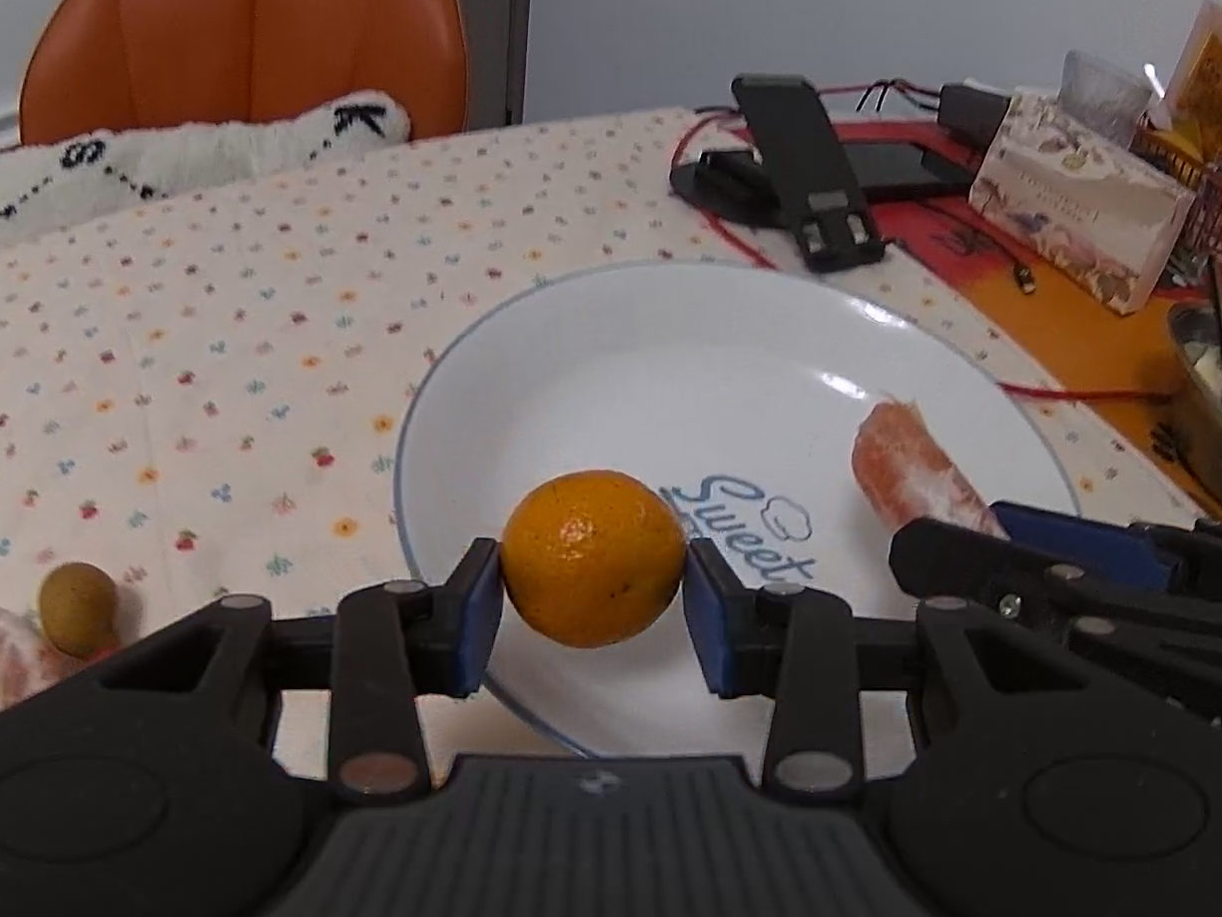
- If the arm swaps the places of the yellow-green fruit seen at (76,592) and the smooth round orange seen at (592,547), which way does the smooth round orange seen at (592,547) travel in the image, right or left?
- Left.
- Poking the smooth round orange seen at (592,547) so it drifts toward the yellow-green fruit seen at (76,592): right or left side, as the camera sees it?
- Right.
